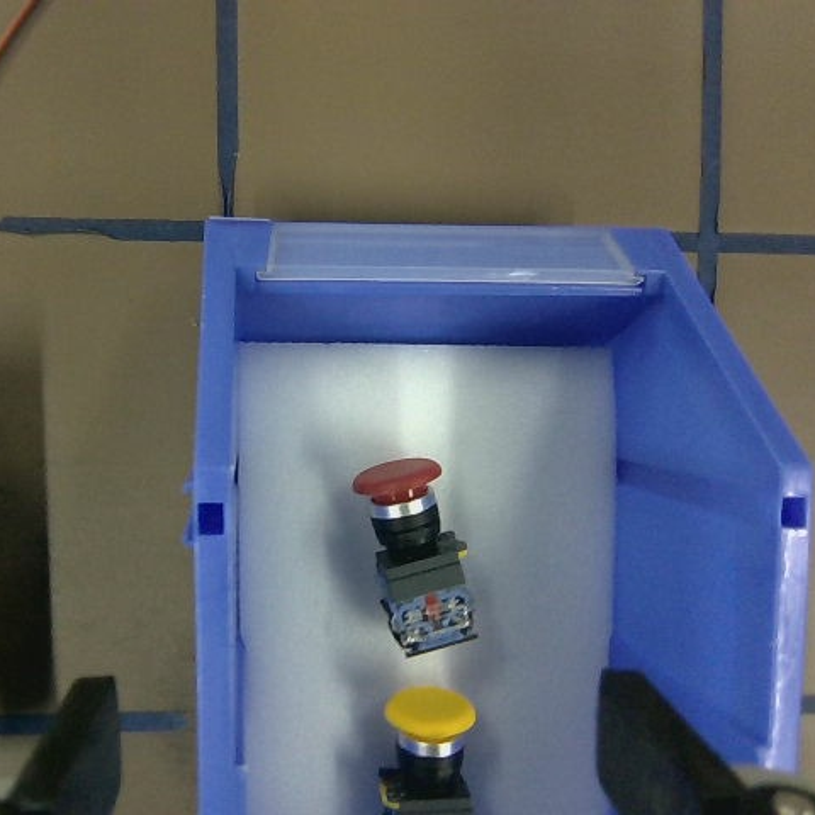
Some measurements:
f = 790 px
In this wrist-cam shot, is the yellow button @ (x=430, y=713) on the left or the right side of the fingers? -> Right.
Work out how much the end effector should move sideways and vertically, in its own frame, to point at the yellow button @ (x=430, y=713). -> Right 4.7 cm, then down 9.6 cm.
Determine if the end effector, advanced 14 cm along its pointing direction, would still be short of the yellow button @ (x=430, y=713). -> Yes.
